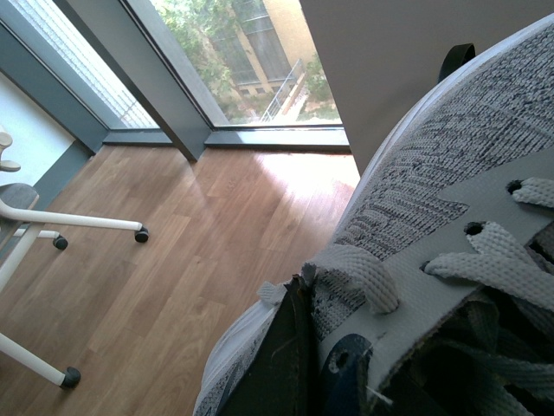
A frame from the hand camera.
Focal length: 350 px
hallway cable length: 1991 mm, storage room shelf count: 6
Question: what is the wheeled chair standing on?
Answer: the wood-look floor

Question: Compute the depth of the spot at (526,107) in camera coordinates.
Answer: 93 millimetres

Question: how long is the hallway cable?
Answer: 1991 mm

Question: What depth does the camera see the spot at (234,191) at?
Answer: 1284 millimetres

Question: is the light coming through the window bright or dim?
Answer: bright

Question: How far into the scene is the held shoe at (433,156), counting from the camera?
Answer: 99 millimetres

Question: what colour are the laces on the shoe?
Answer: the laces are grey.

